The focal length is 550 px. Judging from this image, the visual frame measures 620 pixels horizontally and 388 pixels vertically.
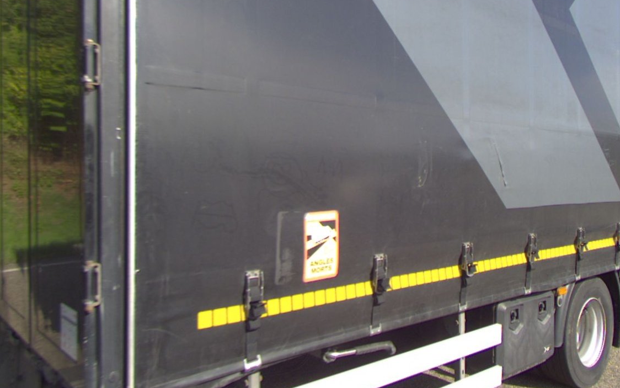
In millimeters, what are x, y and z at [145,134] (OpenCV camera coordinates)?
(-472, -166, 1586)

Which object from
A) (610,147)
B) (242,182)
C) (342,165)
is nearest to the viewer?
(242,182)

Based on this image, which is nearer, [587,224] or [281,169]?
[281,169]

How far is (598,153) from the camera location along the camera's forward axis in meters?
3.53

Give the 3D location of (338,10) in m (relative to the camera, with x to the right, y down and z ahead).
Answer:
(0.11, -0.67, 2.04)

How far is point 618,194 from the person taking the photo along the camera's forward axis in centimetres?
382

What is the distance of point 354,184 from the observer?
2111mm

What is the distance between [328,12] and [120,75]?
2.65ft

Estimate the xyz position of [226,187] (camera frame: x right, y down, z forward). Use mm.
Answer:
(-266, -21, 1760)

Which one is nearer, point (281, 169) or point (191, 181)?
point (191, 181)

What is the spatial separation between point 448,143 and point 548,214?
99 cm

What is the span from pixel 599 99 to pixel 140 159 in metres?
3.14

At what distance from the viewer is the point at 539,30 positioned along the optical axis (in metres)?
3.00

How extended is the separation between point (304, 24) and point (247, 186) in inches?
23.0

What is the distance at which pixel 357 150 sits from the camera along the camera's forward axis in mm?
2187

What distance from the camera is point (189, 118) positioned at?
1.70m

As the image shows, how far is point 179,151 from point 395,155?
945 mm

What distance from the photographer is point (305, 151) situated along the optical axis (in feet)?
6.24

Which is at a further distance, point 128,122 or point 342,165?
point 342,165

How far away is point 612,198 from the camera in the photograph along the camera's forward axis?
12.0 feet

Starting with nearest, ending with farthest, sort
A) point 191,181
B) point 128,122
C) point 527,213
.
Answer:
point 128,122
point 191,181
point 527,213

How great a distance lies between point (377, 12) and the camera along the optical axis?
87.8 inches

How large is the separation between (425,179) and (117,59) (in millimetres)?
1425
